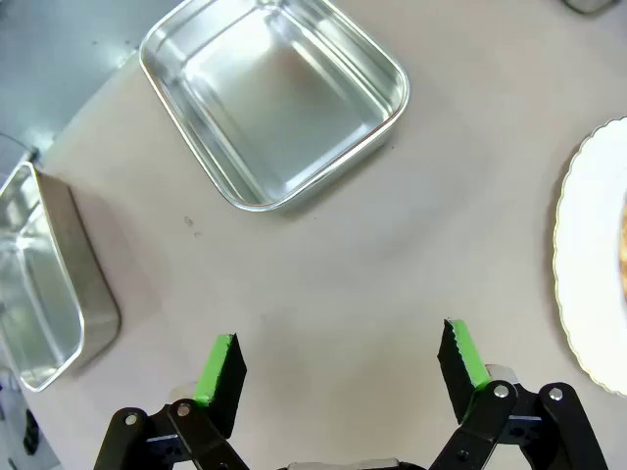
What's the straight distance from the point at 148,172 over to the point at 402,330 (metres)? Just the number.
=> 0.232
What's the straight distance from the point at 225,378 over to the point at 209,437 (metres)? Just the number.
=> 0.035
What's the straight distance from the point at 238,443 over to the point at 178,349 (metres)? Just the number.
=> 0.087
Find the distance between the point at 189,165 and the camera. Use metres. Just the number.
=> 0.264
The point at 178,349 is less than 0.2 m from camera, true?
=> No.
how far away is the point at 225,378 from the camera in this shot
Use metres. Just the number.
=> 0.115
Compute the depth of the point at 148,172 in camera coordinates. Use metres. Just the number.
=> 0.270
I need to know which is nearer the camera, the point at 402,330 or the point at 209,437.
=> point at 209,437
